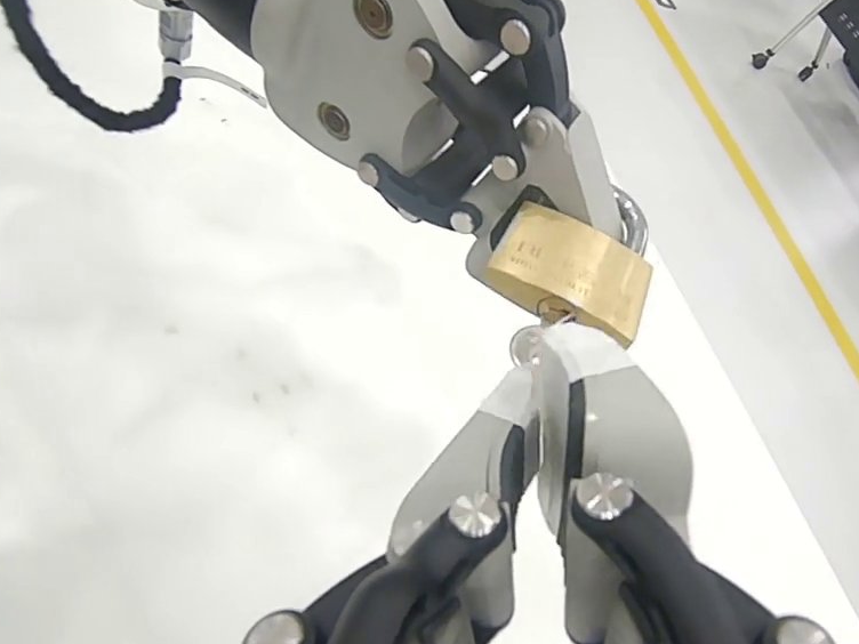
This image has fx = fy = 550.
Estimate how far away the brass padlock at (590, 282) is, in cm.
18.1
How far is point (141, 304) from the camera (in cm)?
31.9
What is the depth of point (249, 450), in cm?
31.3
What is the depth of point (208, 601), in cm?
27.7
